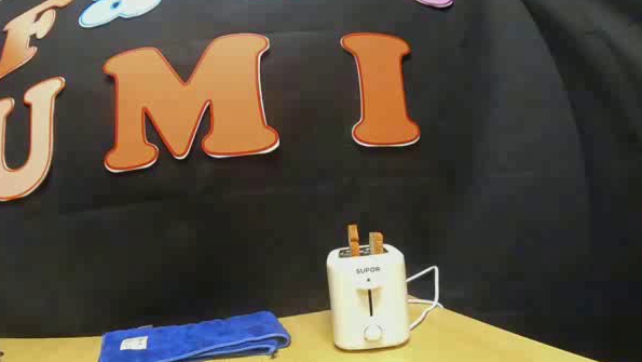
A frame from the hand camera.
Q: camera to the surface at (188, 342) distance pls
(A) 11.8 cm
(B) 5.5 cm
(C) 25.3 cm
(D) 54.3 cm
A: D
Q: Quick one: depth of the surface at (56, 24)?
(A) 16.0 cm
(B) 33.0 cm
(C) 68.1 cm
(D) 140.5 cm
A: C
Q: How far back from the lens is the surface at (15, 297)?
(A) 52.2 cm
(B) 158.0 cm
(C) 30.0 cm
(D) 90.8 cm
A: A
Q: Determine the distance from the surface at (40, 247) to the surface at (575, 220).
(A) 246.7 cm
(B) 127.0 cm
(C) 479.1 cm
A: B
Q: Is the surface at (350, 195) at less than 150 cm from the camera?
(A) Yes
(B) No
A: A
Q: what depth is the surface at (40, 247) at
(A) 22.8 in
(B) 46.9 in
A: A
